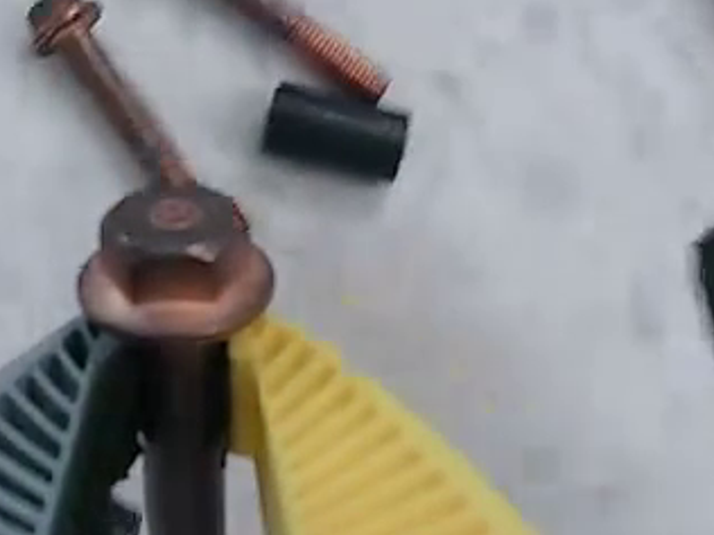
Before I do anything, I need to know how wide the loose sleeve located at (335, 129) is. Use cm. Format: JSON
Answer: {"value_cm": 1.8}
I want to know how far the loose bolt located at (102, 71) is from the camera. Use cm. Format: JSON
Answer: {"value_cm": 25.3}
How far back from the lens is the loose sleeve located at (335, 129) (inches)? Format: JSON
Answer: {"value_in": 9.5}
